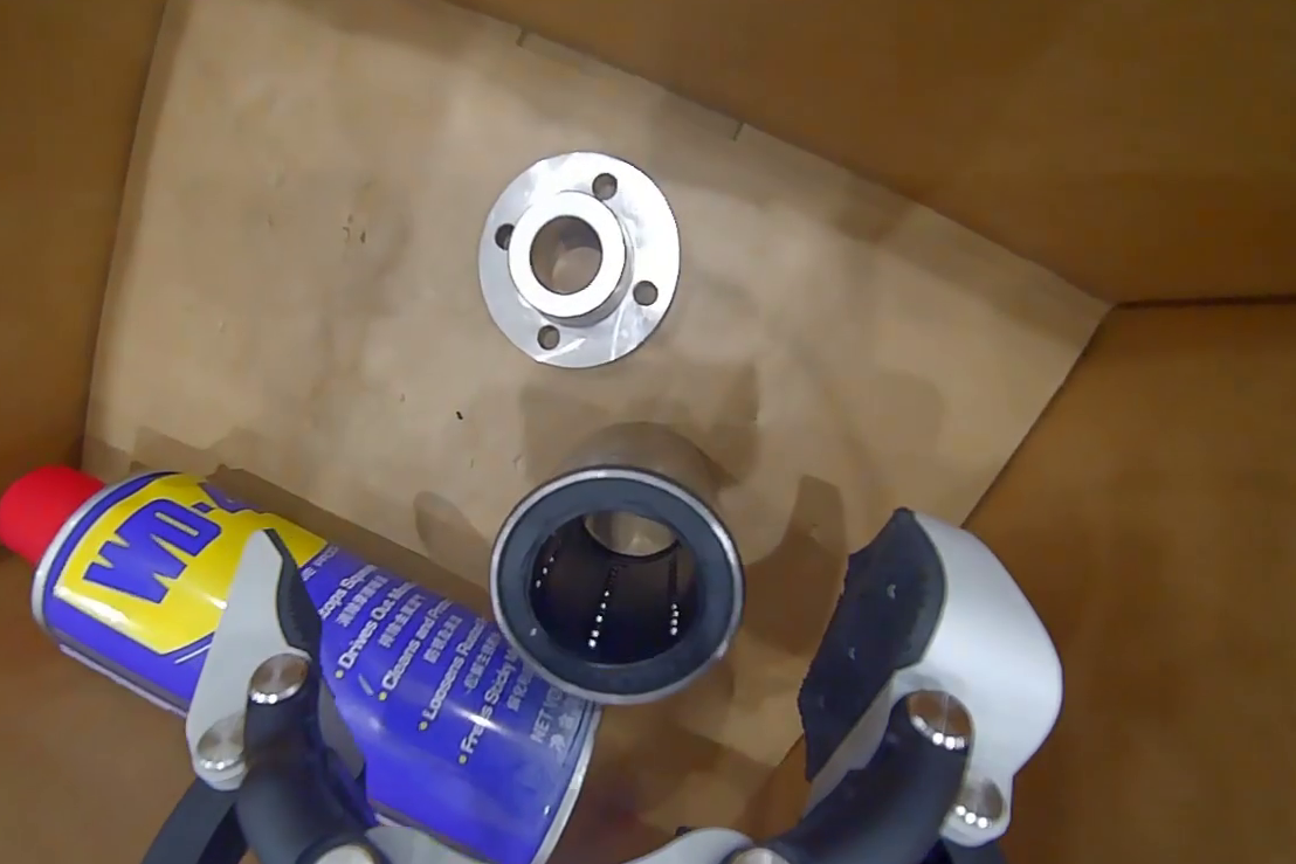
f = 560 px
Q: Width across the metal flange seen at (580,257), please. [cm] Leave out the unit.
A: 5.4
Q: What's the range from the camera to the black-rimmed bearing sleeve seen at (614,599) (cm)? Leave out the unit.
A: 14.3
